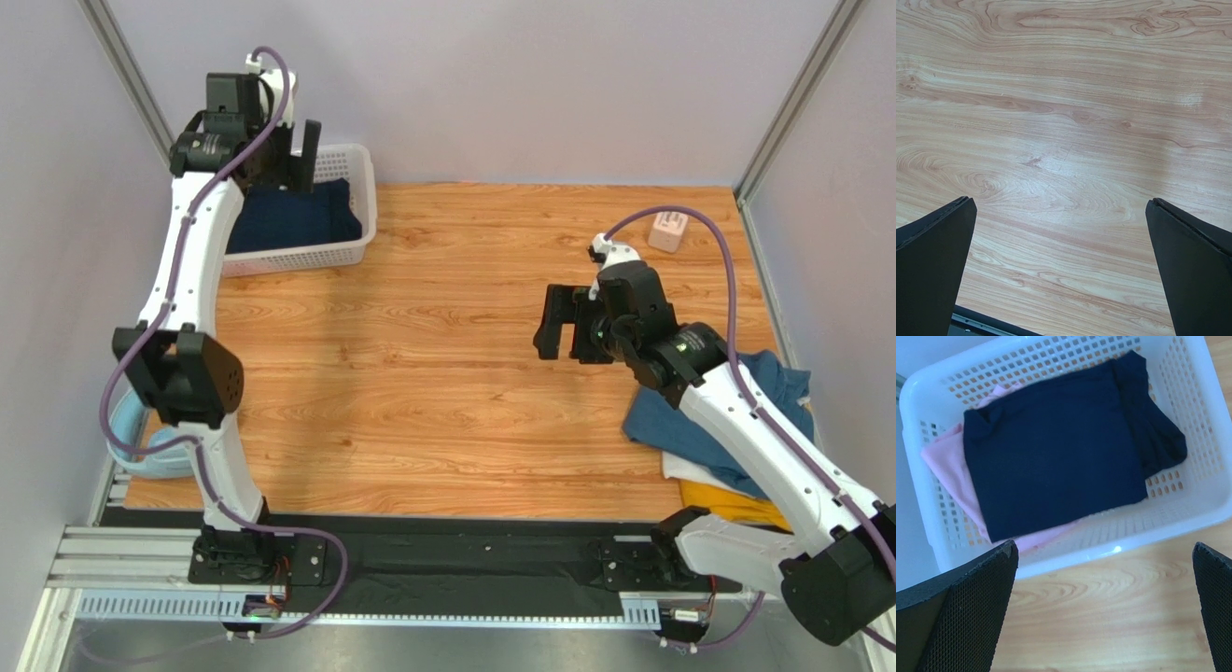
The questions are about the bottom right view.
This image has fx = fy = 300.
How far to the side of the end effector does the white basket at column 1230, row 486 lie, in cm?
right: 12.9 centimeters

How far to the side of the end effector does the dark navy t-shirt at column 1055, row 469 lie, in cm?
left: 6.7 centimeters

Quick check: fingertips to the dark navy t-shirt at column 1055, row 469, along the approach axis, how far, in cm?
21.1 centimeters

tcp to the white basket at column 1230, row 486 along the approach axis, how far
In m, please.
0.138 meters

